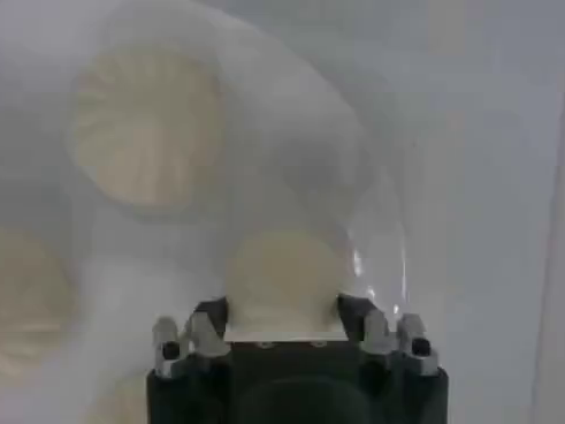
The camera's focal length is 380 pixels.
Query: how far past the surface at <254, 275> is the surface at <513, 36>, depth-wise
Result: Approx. 0.088 m
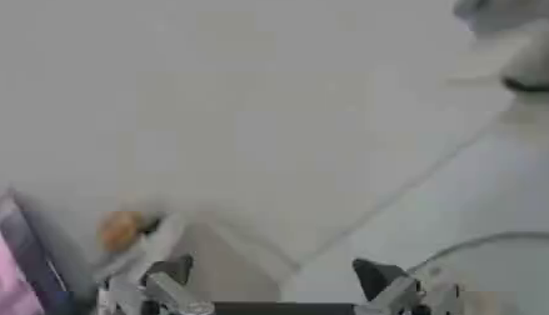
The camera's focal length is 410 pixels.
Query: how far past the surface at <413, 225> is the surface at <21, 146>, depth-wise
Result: Approx. 0.173 m
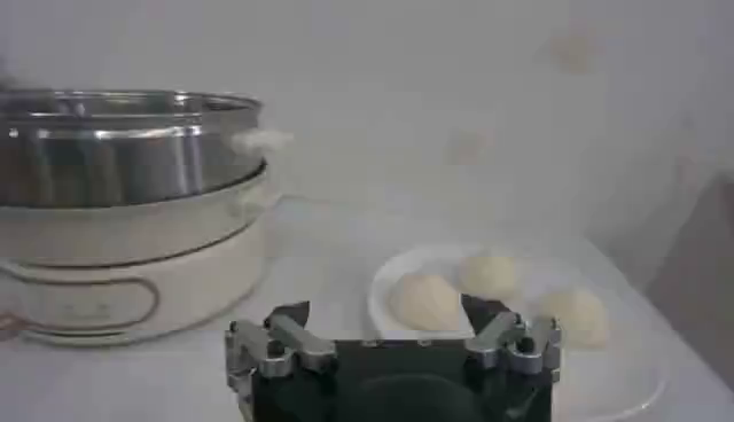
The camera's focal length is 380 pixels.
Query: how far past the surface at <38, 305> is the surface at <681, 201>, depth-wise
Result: Approx. 0.285 m
